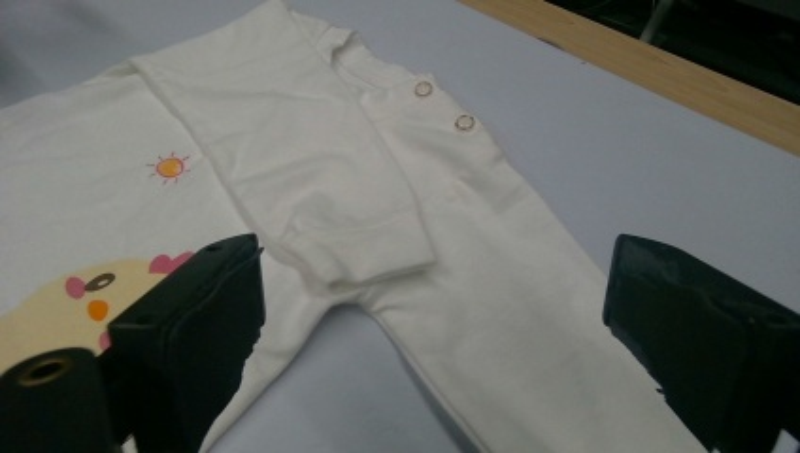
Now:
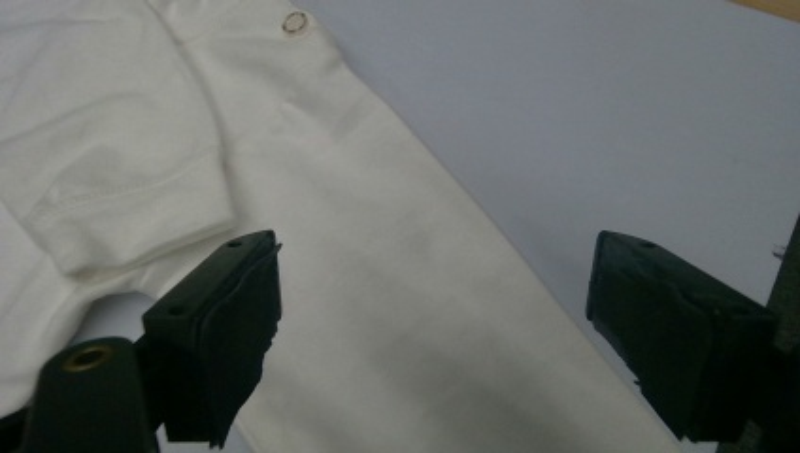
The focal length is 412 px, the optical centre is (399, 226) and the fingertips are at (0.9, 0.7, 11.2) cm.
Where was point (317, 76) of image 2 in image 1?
[487, 165]
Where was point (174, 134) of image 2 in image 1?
[377, 191]
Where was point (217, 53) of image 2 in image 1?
[401, 134]
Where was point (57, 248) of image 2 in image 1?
[317, 263]
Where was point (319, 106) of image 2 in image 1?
[486, 187]
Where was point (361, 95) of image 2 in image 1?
[519, 184]
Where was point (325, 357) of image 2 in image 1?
[503, 371]
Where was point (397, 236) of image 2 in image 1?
[548, 291]
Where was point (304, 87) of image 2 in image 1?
[477, 172]
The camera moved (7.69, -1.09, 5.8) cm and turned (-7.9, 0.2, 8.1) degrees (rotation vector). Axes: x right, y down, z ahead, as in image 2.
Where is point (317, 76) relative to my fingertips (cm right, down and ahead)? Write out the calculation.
Same point in image 1: (487, 165)
Lens distortion: small
Corrected for the turn = (487, 165) rotated by (7.9, -0.2, -8.1) degrees = (474, 93)
Shift in x = 474 − 317 = 157 px
Pixels from centre = 474 − 399 = 75 px
Depth = (focal length × move right − pixels from centre × move ahead) ÷ shift = (412 × 7.69 − 75 × 5.8) ÷ 157 = (3168.28 − 435) ÷ 157 = 2733.28 ÷ 157 = 17.4 cm
Right of the camera = (x − centre x) × depth ÷ focal length = (317 − 399) × 17.4 ÷ 412 = -3.5 cm
Down from the camera = (y − centre y) × depth ÷ focal length = (76 − 226) × 17.4 ÷ 412 = -6.3 cm
From the fingertips = (right, down, depth) − fingertips = (-3.5, -6.3, 17.4) − (0.9, 0.7, 11.2) = (-4.4, -7.0, 6.2) cm
If I closed now, would that point be between the fingertips? no
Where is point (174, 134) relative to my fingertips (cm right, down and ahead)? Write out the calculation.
Same point in image 1: (377, 191)
Lens distortion: small
Corrected for the turn = (377, 191) rotated by (7.9, -0.2, -8.1) degrees = (366, 137)
Shift in x = 366 − 174 = 192 px
Pixels from centre = 366 − 399 = -33 px
Depth = (focal length × move right − pixels from centre × move ahead) ÷ shift = (412 × 7.69 − (-33) × 5.8) ÷ 192 = (3168.28 − (-191.4)) ÷ 192 = 3359.68 ÷ 192 = 17.5 cm
Right of the camera = (x − centre x) × depth ÷ focal length = (174 − 399) × 17.5 ÷ 412 = -9.6 cm
Down from the camera = (y − centre y) × depth ÷ focal length = (134 − 226) × 17.5 ÷ 412 = -3.9 cm
From the fingertips = (right, down, depth) − fingertips = (-9.6, -3.9, 17.5) − (0.9, 0.7, 11.2) = (-10.5, -4.6, 6.3) cm
If I closed now, would that point be between the fingertips? no
